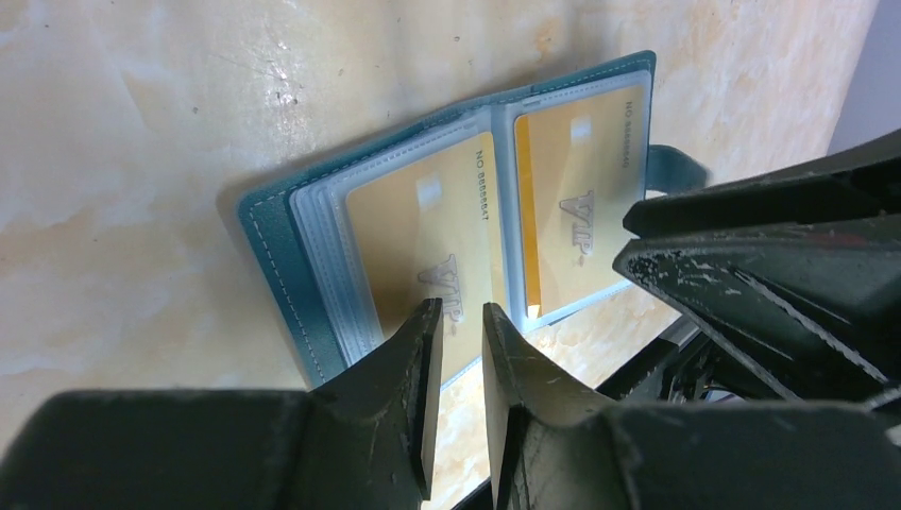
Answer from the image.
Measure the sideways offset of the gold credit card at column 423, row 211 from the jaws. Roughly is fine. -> My estimate is 1 cm to the left.
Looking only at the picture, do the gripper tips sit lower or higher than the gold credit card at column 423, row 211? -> In the picture, the gripper tips appear lower than the gold credit card at column 423, row 211.
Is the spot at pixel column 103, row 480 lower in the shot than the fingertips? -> Yep.
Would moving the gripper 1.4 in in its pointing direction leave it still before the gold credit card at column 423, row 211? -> Nope
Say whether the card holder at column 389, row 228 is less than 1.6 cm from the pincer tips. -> Nope
